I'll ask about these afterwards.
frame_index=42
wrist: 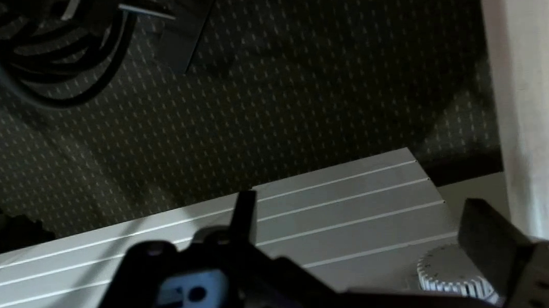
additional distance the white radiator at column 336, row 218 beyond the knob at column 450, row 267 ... 23.9 cm.
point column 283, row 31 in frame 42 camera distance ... 80.8 cm.
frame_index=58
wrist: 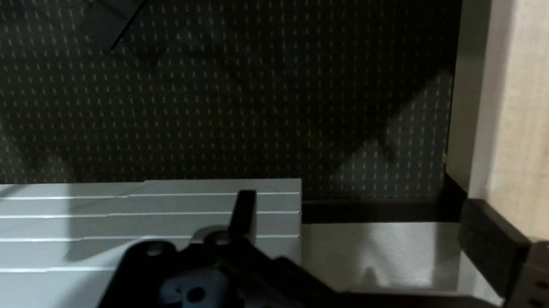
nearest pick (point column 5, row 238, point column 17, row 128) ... Point column 5, row 238.
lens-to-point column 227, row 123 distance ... 87.9 cm.
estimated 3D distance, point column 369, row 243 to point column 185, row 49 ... 57.9 cm.
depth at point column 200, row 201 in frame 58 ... 66.3 cm.
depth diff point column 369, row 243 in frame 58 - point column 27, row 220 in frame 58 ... 16.0 cm.
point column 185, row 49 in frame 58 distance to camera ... 83.9 cm.
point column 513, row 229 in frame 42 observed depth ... 12.8 cm.
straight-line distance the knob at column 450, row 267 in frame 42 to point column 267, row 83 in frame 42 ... 61.8 cm.
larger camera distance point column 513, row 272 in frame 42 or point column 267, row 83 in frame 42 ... Point column 267, row 83 in frame 42.
